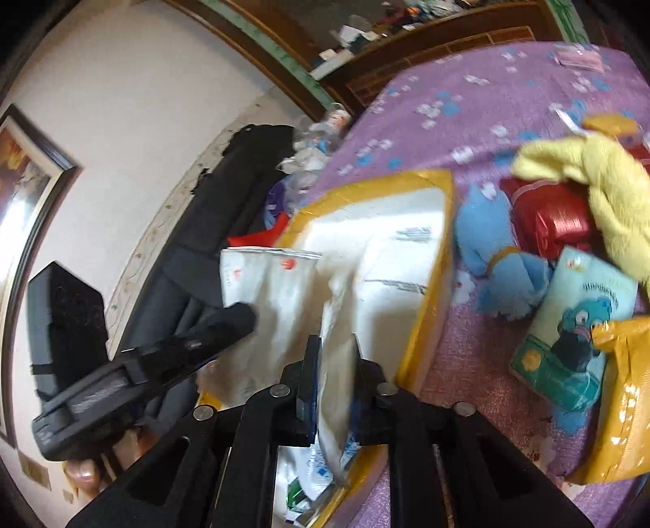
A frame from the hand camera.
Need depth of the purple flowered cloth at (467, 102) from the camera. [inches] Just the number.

10.2

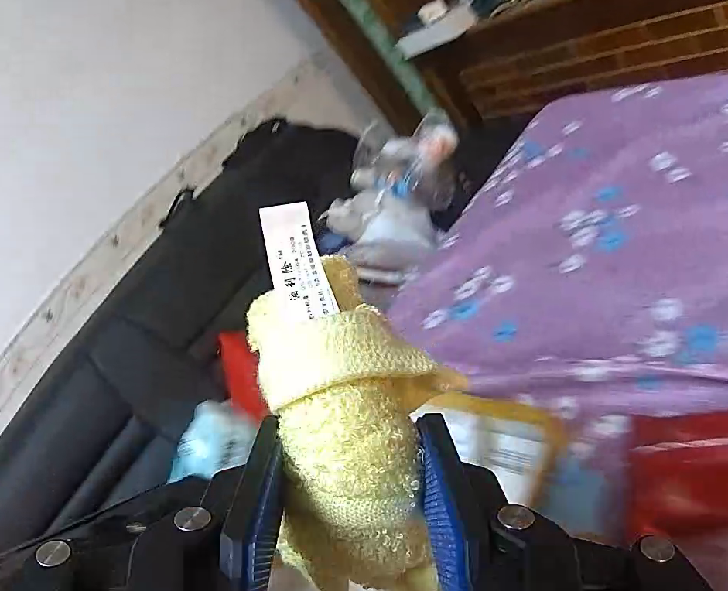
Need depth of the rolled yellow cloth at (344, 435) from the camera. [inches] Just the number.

4.1

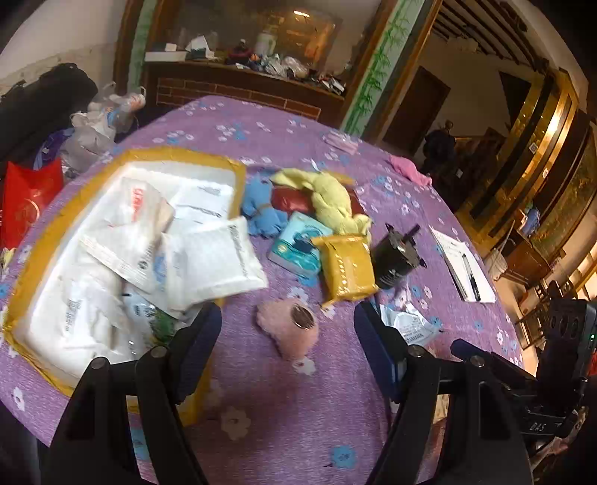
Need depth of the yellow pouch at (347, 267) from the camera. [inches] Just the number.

9.4

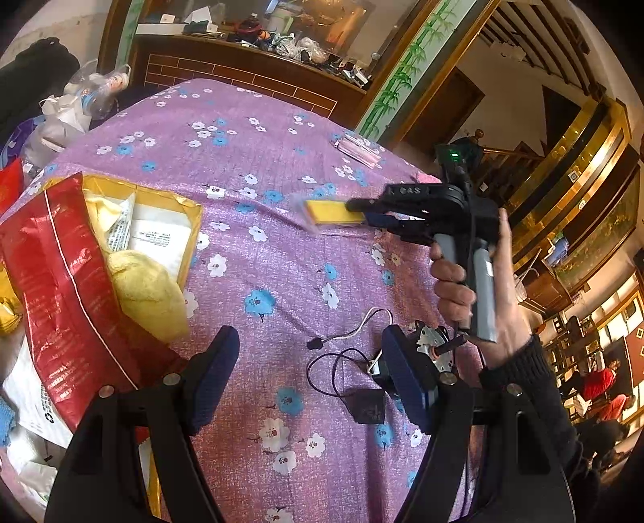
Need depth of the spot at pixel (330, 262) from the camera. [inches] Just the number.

10.8

